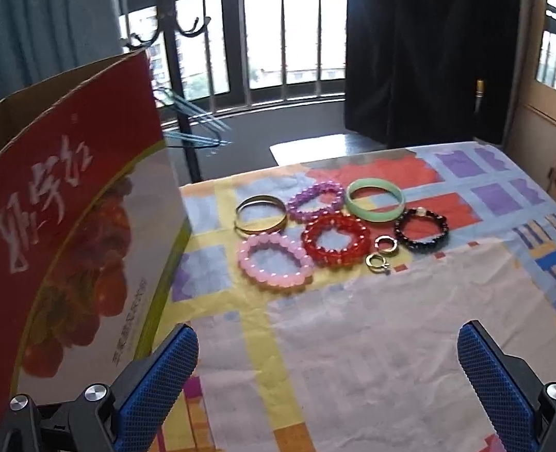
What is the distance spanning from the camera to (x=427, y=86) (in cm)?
67.4

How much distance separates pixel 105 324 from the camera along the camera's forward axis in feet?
0.650

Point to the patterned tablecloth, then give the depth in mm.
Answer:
(381, 369), 229 mm

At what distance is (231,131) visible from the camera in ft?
3.466

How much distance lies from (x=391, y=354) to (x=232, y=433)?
144mm

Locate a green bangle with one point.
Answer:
(374, 198)

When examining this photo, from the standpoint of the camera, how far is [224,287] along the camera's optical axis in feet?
1.000

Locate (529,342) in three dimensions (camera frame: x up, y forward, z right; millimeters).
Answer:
(-110, 217, 235)

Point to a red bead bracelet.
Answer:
(337, 240)

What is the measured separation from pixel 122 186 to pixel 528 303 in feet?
1.288

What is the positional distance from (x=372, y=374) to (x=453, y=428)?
0.269 feet

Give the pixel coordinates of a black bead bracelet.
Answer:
(421, 229)

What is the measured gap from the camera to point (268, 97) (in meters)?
1.085

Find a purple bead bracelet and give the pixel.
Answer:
(317,198)

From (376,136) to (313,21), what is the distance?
1.520ft

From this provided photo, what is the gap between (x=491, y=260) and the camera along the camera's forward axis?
29.4cm

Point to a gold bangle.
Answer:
(261, 214)

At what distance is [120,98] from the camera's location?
0.203 metres

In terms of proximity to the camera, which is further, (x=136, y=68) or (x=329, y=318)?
(x=329, y=318)

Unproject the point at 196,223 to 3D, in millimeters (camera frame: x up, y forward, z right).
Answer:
(3, 375, -98)

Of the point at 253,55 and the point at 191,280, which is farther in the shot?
the point at 253,55

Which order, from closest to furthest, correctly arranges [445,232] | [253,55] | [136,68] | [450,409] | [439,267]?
[450,409] → [136,68] → [439,267] → [445,232] → [253,55]

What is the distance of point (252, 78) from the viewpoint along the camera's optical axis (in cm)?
103.6
